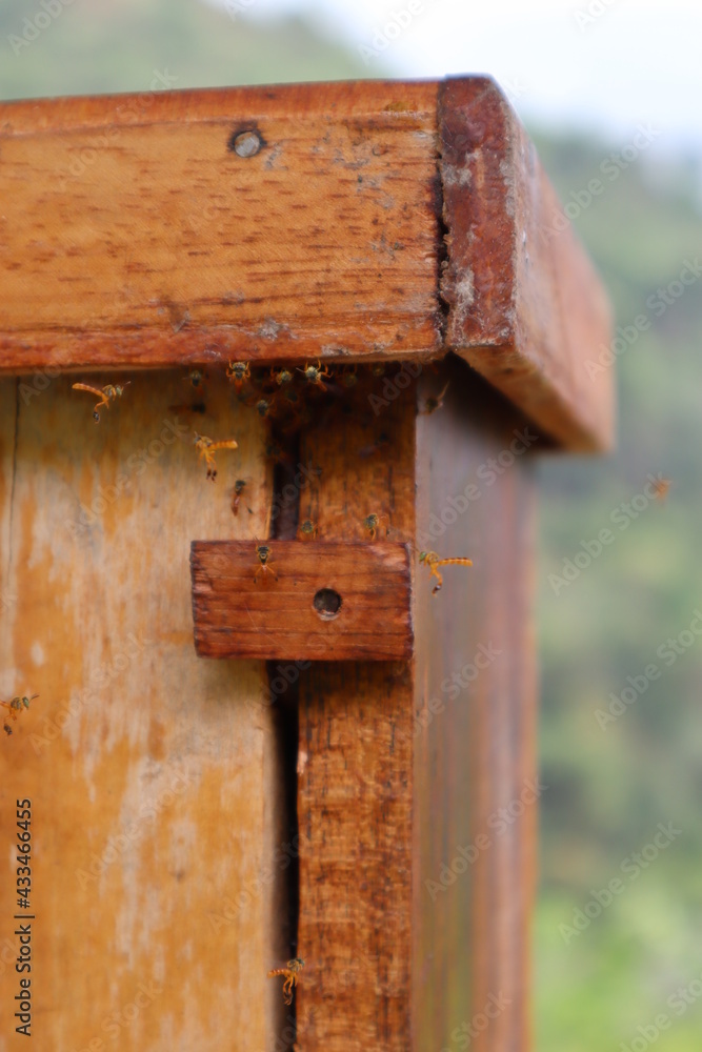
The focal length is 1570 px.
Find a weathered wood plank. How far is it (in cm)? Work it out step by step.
Pixel: (518, 272)
Edge pixels: (455, 80), (575, 446)
Size in pixels = √((575 − 455)² + (446 − 80)²) = 385 px
Real size ≈ 6.2 cm
Distance = focal length × real size ÷ size in pixels = 1570 × 6.2 ÷ 385 = 25.3 cm
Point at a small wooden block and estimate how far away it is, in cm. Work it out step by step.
Pixel: (298, 595)
Edge pixels: (193, 598), (409, 602)
Size in pixels = √((409 − 193)² + (602 − 598)²) = 216 px
Real size ≈ 3.5 cm
Distance = focal length × real size ÷ size in pixels = 1570 × 3.5 ÷ 216 = 25.4 cm
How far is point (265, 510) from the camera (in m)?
0.264
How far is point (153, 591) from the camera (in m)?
0.267
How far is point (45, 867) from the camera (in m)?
0.266
